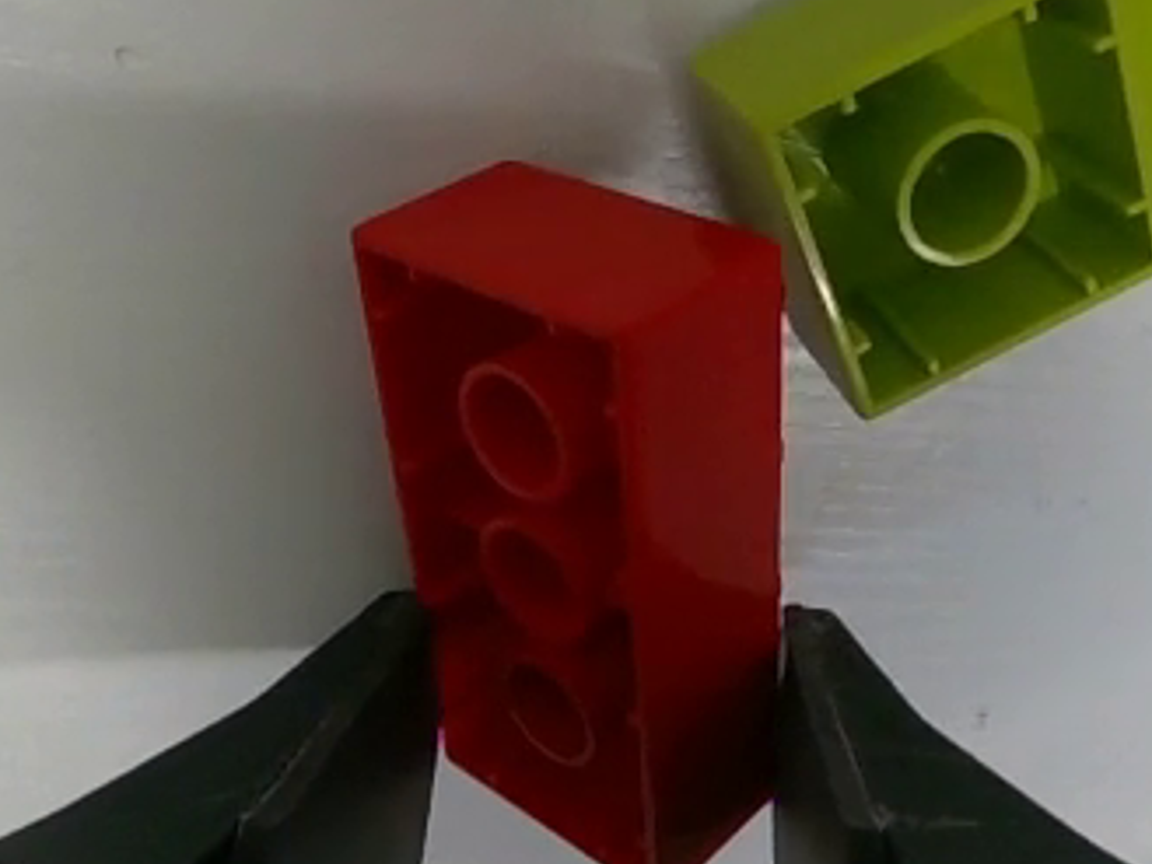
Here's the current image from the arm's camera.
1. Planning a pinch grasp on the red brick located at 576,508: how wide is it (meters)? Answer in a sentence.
A gripper closing on the red brick located at 576,508 needs an opening of about 0.035 m.
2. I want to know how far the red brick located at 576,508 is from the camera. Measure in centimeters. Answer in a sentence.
The red brick located at 576,508 is at a depth of 11.6 cm.
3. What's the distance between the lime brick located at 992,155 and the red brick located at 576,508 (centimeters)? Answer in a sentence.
distance from the lime brick located at 992,155 to the red brick located at 576,508 is roughly 4.7 cm
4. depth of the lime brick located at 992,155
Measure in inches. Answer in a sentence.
Relative to the camera, the lime brick located at 992,155 sits at a depth of 4.7 in.
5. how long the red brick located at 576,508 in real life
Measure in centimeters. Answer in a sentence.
End to end, the red brick located at 576,508 spans about 6.5 cm.
